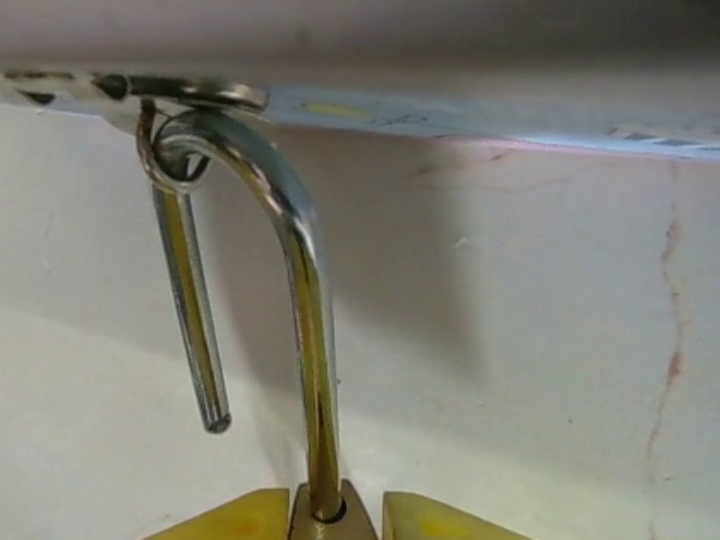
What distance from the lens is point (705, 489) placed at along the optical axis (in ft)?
0.281

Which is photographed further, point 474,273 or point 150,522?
point 150,522

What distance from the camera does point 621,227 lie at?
0.291 ft

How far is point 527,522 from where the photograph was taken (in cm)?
9.8

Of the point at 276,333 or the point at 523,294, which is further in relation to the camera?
the point at 276,333

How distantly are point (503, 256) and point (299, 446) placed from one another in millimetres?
51

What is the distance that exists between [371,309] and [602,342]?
0.118 ft

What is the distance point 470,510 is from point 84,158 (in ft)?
0.352

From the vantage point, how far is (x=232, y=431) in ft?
0.418

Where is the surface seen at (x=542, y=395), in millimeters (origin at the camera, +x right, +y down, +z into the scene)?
(26, 18, 96)

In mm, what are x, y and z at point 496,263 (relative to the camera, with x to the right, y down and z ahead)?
(20, -1, 98)

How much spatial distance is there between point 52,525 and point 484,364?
0.123 meters

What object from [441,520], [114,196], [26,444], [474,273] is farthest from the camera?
[26,444]

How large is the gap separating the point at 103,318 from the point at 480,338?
8.7 centimetres

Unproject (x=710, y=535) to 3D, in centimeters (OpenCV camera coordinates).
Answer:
(4.4, 3.4, 8.6)

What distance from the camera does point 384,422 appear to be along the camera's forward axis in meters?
0.109

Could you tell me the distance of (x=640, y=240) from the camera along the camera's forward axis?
8.8 cm

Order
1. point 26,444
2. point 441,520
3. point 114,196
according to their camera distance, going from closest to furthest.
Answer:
1. point 441,520
2. point 114,196
3. point 26,444

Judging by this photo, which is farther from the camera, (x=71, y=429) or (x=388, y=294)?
(x=71, y=429)

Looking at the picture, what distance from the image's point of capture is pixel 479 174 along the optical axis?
98 mm

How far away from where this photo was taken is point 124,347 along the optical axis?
14.2cm

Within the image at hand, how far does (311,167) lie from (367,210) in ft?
0.044

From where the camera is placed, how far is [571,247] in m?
0.092
